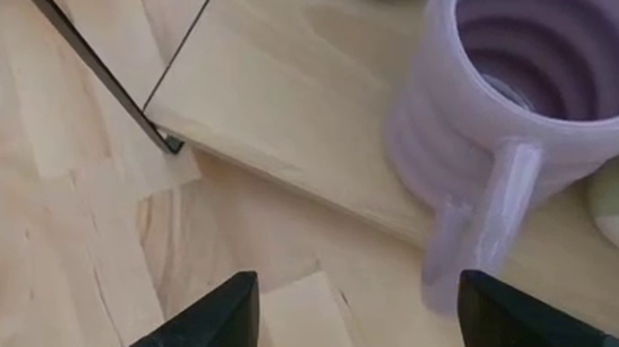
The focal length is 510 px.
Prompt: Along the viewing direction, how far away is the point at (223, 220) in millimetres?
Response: around 303 mm

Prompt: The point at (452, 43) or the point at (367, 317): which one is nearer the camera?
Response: the point at (452, 43)

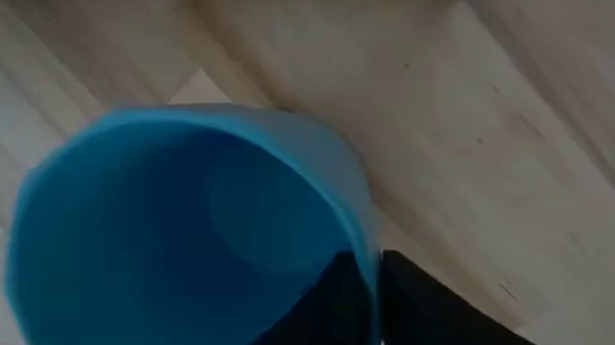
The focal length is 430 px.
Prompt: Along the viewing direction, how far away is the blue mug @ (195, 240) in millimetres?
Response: around 160 mm

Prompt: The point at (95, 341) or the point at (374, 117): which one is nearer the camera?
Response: the point at (95, 341)

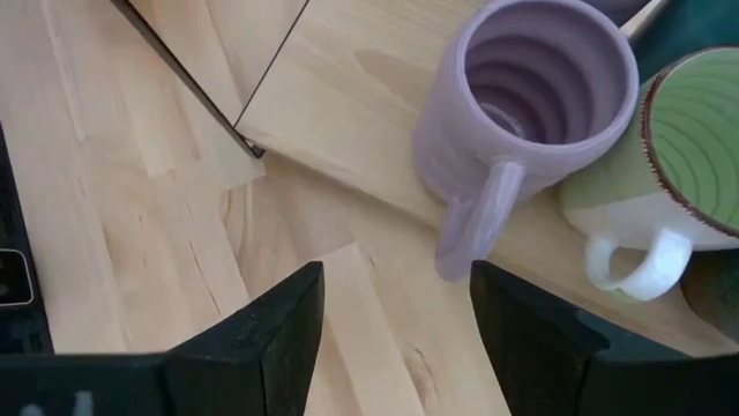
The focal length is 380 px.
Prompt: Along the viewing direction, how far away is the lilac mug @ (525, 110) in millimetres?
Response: around 217 mm

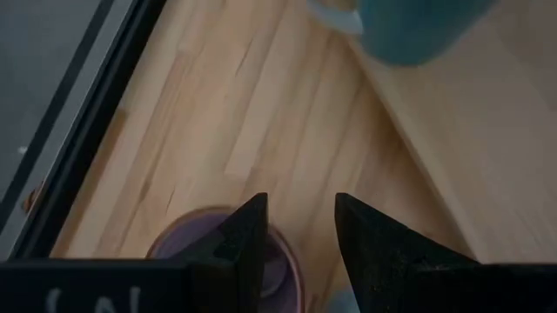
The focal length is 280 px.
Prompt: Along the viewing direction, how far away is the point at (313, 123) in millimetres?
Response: around 252 mm

